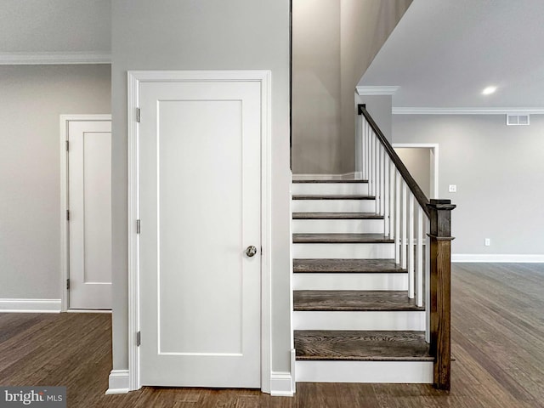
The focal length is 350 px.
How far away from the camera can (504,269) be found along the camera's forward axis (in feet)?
17.7

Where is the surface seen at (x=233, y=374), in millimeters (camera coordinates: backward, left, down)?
(-2236, 248, 1091)

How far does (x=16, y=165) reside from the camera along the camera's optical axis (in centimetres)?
371

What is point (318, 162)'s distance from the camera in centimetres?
540

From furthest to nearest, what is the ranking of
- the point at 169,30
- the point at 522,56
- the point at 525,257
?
the point at 525,257
the point at 522,56
the point at 169,30

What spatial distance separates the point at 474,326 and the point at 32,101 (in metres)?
4.93

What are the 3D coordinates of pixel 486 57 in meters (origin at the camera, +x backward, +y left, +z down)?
(-3.36, -2.06, -1.41)

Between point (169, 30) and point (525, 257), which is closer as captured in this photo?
point (169, 30)

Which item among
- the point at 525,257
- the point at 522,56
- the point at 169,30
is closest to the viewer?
the point at 169,30

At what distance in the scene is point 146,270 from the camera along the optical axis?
225cm

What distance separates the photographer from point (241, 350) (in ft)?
7.33

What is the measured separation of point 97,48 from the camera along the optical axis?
353 centimetres

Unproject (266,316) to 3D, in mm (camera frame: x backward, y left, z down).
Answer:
(-2211, 35, 713)

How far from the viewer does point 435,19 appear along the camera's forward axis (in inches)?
102

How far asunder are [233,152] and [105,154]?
6.91ft

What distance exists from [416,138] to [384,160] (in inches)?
108

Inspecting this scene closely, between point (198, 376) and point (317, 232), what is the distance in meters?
1.80

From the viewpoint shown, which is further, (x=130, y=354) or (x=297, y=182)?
(x=297, y=182)

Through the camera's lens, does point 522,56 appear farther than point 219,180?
Yes

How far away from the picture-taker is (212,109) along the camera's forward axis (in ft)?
7.27

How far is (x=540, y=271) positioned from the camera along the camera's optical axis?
5234 mm

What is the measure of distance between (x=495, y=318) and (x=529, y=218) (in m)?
3.32

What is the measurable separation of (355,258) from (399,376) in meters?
1.11
